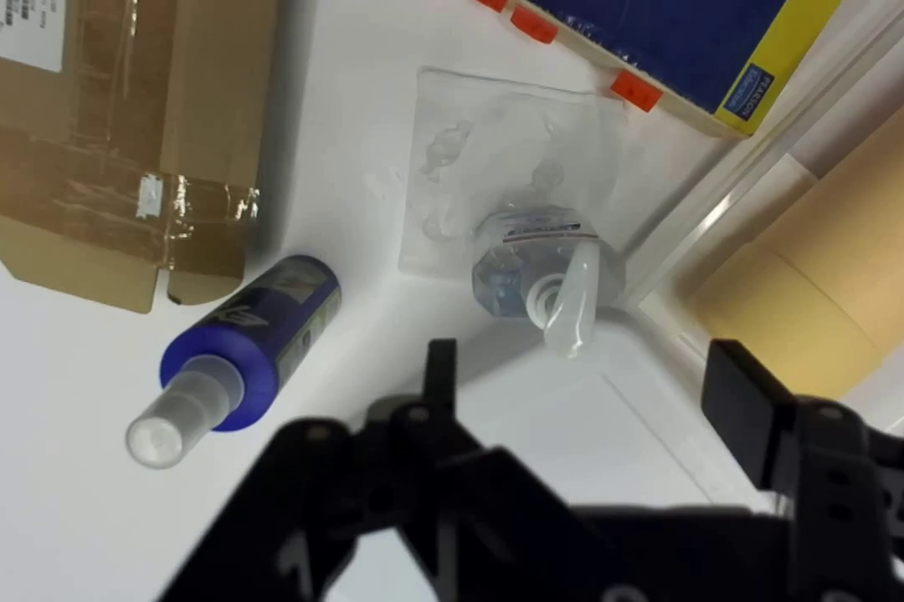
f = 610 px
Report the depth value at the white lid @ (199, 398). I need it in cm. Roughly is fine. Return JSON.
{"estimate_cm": 23}
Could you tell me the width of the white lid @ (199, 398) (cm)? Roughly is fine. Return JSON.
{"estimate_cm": 2}
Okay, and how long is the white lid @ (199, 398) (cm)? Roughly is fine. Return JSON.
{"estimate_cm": 5}
